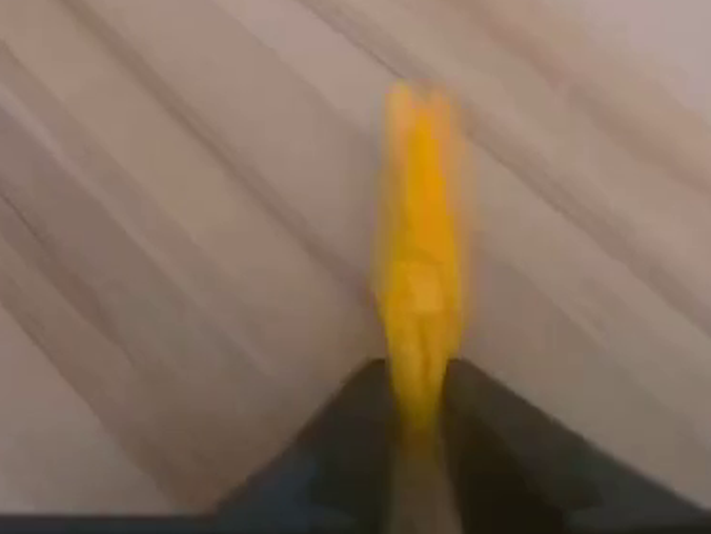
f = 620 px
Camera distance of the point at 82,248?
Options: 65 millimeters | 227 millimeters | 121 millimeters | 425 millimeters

121 millimeters

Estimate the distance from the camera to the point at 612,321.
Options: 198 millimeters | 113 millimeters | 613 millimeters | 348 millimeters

113 millimeters

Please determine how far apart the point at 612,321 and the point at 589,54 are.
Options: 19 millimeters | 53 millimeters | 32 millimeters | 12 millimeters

53 millimeters

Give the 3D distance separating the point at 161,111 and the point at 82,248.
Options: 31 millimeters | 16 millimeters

31 millimeters

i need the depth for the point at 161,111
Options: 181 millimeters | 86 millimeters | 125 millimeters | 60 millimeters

125 millimeters

